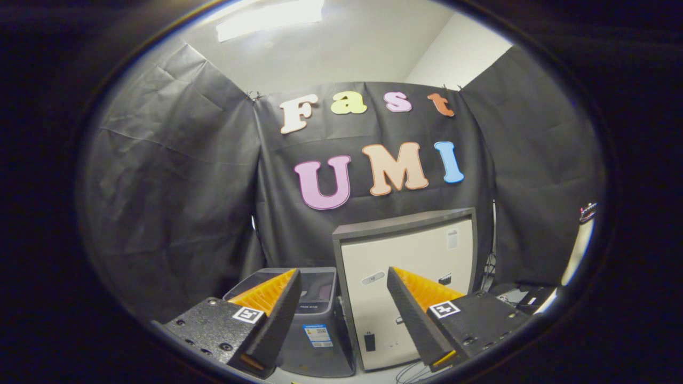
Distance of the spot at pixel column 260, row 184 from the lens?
81.6 centimetres
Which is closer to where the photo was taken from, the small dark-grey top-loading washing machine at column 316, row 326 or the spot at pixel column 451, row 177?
the small dark-grey top-loading washing machine at column 316, row 326
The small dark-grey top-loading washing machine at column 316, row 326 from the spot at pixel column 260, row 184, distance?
76.1 centimetres
